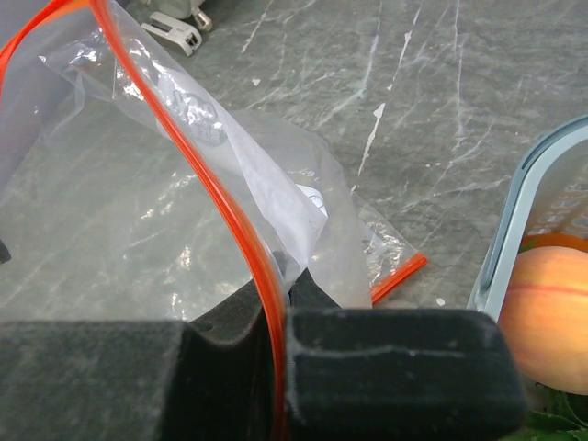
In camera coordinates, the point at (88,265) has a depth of 17.6 inches.
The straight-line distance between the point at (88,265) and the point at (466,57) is 20.8 inches.
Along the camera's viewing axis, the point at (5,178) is 21.5 inches out.
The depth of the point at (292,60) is 19.4 inches.
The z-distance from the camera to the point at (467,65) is 16.8 inches.
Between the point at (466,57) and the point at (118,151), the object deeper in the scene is the point at (118,151).
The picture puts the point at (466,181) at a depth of 14.7 inches.
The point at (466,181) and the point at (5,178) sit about 25.5 inches from each other.
